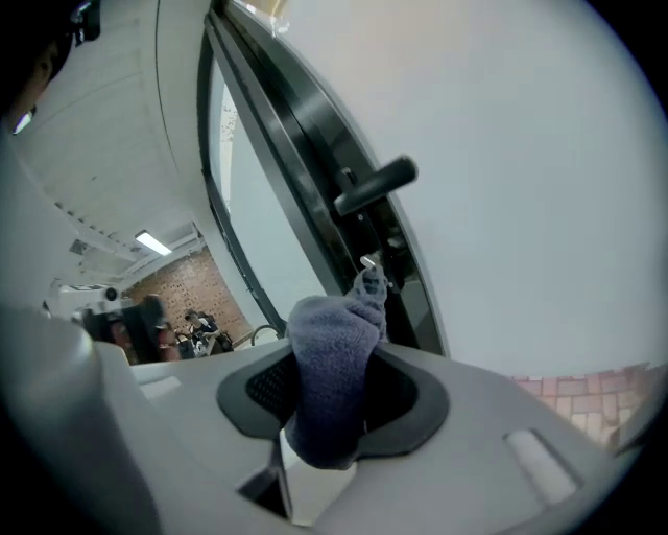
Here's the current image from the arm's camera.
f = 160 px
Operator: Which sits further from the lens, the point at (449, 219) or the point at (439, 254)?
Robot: the point at (439, 254)
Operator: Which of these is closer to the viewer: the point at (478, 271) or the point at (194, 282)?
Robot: the point at (478, 271)
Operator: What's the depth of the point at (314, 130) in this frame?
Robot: 21.0 cm
